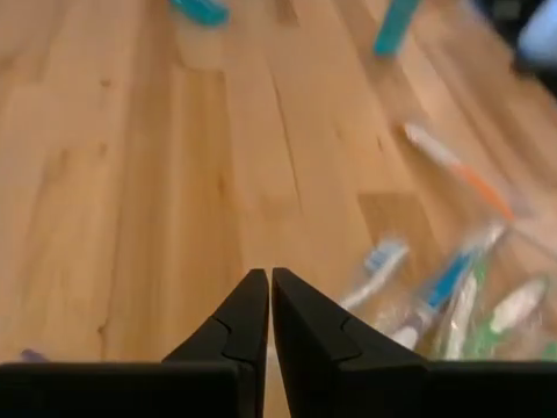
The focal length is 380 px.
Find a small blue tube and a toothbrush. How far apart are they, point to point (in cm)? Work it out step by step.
Small blue tube: pixel (402, 16), depth ≈ 34.9 cm
Toothbrush: pixel (518, 307), depth ≈ 22.1 cm
Offset across the image ≈ 24.0 cm
Depth offset = 34.9 - 22.1 = 12.8 cm
Straight-line distance = sqrt(offset across the image^2 + depth offset^2) = sqrt(24.0^2 + 12.8^2) = 27.2 cm
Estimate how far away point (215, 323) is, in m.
0.071
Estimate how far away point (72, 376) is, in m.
0.034
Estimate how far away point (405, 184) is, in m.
0.284
